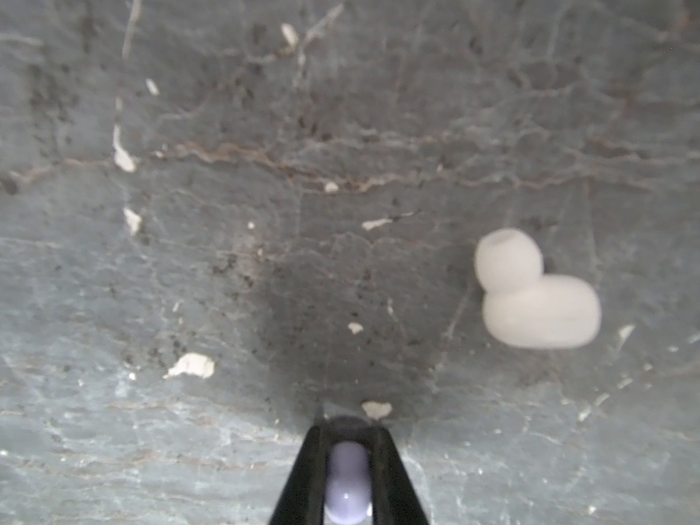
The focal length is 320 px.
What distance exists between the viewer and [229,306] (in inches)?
3.12

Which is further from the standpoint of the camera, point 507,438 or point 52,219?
point 507,438

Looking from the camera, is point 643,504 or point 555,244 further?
point 643,504

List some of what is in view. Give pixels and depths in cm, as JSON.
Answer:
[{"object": "lavender earbud", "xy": [347, 494], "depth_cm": 8.7}, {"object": "white earbud", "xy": [537, 294], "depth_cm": 6.2}]

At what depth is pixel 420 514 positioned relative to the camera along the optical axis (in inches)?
2.49

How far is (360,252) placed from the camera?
7.2 centimetres

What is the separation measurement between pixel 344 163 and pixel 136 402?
8.8 cm

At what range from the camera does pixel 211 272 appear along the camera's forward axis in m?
0.08

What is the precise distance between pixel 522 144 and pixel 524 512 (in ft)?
0.38

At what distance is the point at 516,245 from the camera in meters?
0.06

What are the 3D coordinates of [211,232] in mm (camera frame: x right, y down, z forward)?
(-30, -6, 71)

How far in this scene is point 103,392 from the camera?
0.304ft

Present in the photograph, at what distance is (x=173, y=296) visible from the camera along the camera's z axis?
0.08 metres

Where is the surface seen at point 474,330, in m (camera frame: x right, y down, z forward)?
(0.031, 0.016, 0.080)

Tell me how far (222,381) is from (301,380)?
0.02 metres

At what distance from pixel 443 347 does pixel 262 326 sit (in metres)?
0.05

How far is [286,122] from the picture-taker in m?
0.06

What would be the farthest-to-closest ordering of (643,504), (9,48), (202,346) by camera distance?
(643,504) > (202,346) > (9,48)
